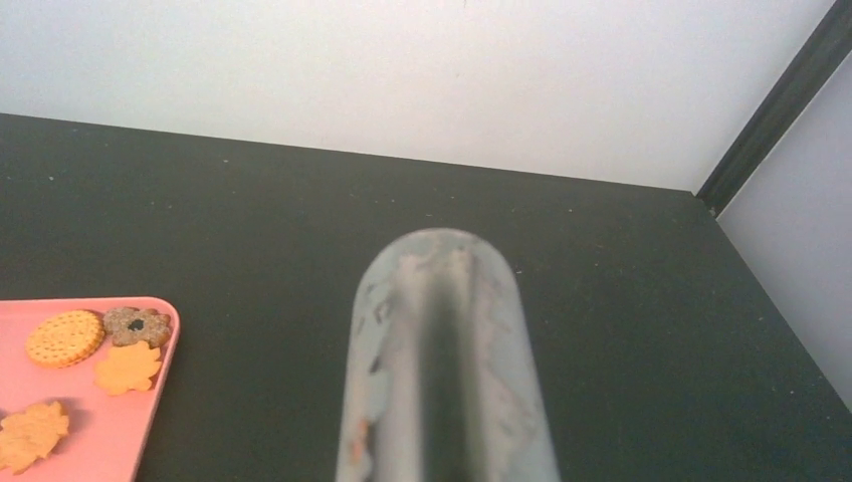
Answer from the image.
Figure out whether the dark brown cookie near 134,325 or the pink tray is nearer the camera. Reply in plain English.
The pink tray is the nearer one.
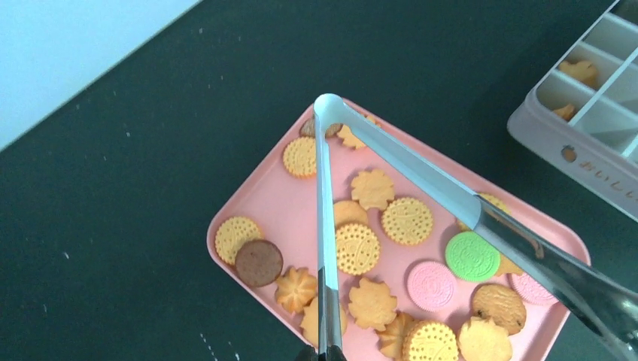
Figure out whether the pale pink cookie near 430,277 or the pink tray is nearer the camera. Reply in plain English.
The pale pink cookie is the nearer one.
